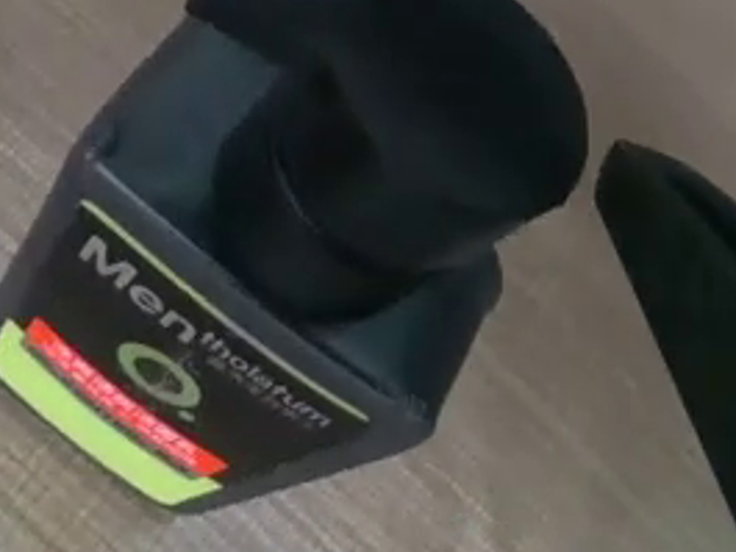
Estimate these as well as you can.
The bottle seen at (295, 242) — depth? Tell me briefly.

Estimated at 11.3 centimeters.

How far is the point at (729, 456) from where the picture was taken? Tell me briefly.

Somewhere near 10.4 centimeters.

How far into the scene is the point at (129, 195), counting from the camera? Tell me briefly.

Somewhere near 11.8 centimeters.

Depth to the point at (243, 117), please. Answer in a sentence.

I'd estimate 12.3 centimeters.

